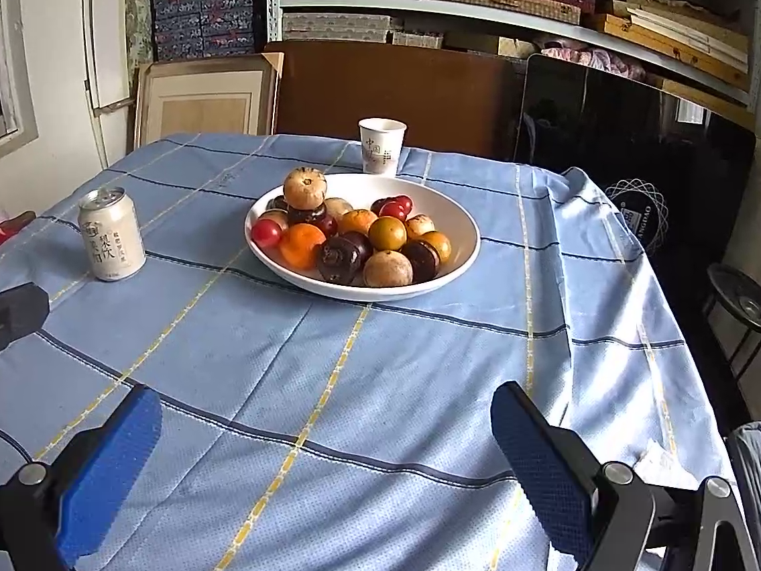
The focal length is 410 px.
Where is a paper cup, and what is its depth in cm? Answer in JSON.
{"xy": [381, 146], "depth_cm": 60.2}
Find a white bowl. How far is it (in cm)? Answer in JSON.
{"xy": [460, 217], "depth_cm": 47.2}
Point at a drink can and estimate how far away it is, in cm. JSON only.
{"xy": [111, 235], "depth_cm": 38.2}
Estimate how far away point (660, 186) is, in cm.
105.4
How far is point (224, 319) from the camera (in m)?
0.37
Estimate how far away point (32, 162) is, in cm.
119.7
